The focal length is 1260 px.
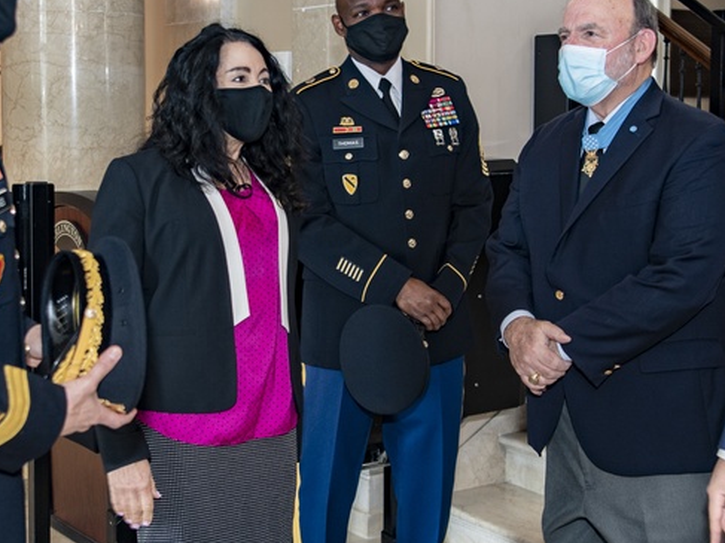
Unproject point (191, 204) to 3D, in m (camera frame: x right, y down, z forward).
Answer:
(-0.32, -0.12, 2.34)

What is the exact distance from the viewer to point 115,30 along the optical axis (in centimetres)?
574

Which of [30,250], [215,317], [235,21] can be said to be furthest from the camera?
[235,21]

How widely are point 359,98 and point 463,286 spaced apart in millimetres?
570

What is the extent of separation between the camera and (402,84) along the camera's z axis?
3.35m

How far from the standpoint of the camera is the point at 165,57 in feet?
22.1

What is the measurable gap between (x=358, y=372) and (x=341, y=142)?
615 millimetres

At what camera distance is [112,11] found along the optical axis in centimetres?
573

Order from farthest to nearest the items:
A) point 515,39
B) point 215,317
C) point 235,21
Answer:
point 235,21
point 515,39
point 215,317

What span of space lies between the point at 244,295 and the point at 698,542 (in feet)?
3.25

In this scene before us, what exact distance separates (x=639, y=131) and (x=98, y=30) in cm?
376

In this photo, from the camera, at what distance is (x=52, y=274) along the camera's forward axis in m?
1.72

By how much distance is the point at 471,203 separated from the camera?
136 inches

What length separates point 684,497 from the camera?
95.7 inches

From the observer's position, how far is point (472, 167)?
345 cm

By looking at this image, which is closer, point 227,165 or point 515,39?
point 227,165

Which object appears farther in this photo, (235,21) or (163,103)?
(235,21)

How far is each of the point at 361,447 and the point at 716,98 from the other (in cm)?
321

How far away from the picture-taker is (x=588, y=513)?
2.56 m

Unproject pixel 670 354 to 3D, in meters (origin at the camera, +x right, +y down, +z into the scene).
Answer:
(0.60, 0.16, 2.46)

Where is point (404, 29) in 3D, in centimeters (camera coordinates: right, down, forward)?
(11, -64, 329)

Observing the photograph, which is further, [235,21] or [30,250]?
[235,21]

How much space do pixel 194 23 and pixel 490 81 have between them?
88.1 inches
